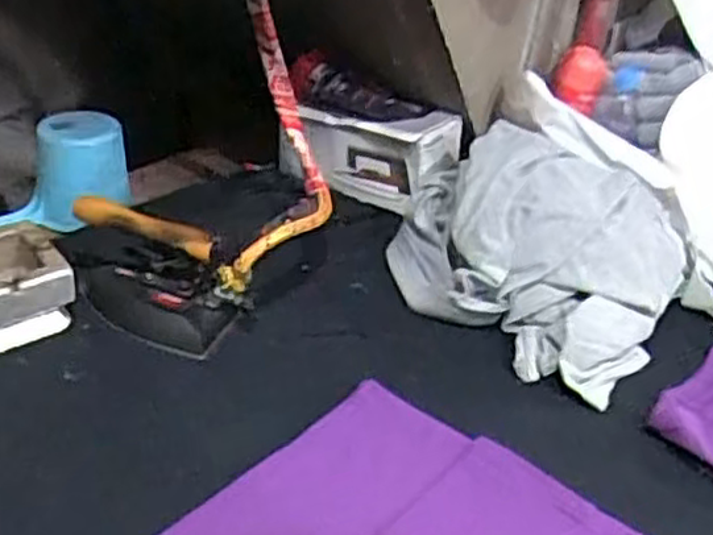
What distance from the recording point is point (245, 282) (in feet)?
3.107

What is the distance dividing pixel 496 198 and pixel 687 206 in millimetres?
265

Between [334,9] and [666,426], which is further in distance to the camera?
[334,9]

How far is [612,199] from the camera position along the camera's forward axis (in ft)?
3.409

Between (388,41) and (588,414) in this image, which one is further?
(388,41)

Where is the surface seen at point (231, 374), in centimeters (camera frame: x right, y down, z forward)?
(-13.7, 11.8, 96.5)

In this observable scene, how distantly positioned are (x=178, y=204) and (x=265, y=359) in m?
0.322

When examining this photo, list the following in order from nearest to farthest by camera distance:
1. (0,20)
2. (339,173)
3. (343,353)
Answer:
(343,353) → (339,173) → (0,20)

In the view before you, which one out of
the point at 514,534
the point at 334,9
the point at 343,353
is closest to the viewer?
the point at 514,534

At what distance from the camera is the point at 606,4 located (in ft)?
4.080

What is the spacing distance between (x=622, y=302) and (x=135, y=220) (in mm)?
535

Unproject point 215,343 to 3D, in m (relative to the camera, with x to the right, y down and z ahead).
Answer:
(-0.155, 0.084, 0.968)

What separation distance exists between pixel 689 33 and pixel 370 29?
54.5cm

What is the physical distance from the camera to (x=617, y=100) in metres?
1.227

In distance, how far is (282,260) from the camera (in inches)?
42.36

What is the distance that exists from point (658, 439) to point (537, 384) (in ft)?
0.436

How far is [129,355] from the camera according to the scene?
0.944 meters

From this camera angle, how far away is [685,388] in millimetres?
948

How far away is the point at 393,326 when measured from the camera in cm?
102.2

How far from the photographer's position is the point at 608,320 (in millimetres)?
960

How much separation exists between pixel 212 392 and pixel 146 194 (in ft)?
1.291

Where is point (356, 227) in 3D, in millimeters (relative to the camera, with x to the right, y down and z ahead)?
(0, -51, 1131)
